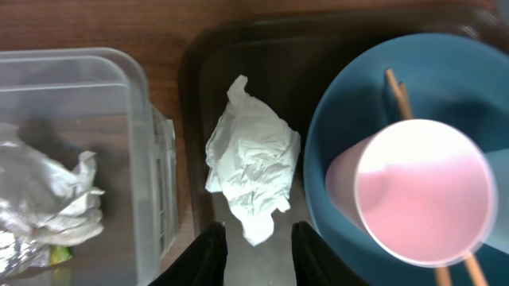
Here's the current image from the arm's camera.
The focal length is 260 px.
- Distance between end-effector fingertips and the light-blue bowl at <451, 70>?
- 8.5 inches
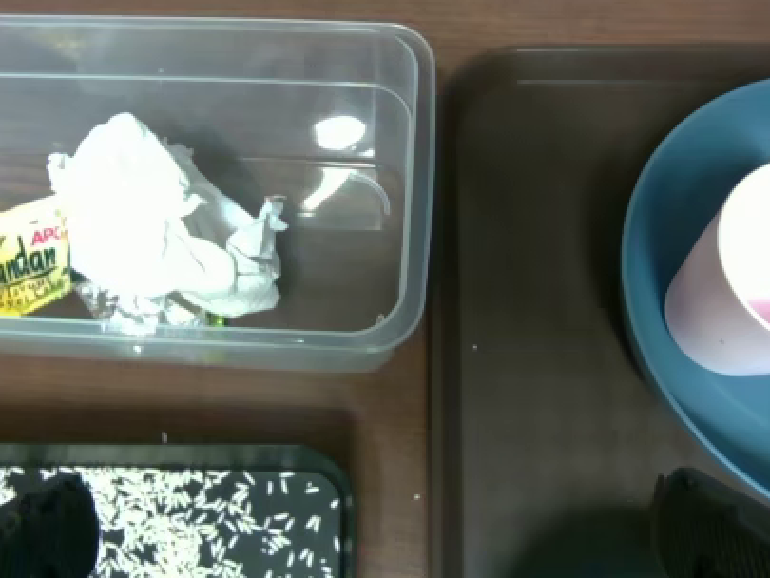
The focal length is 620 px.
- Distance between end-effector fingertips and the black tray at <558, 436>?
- 8.2 inches
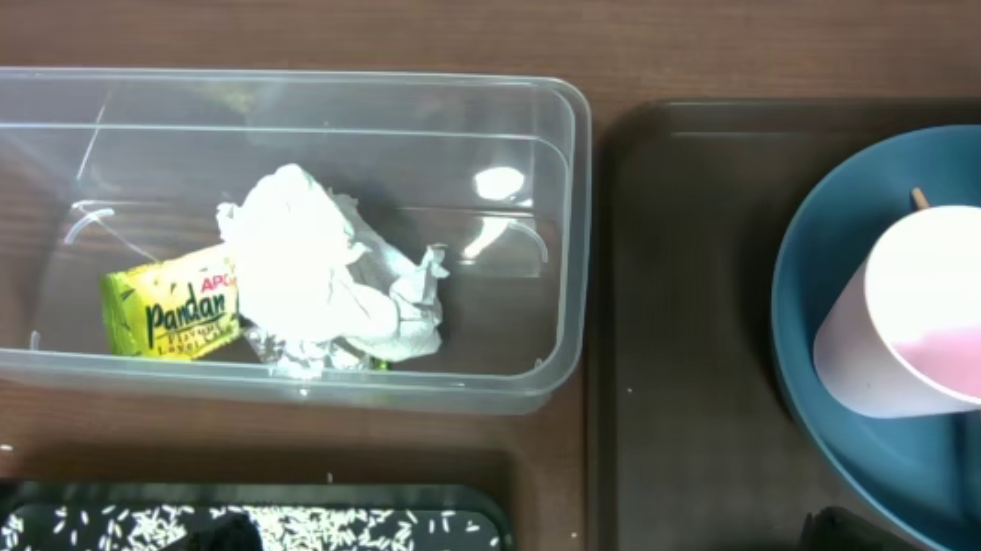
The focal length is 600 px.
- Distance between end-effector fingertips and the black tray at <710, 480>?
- 8.2 inches
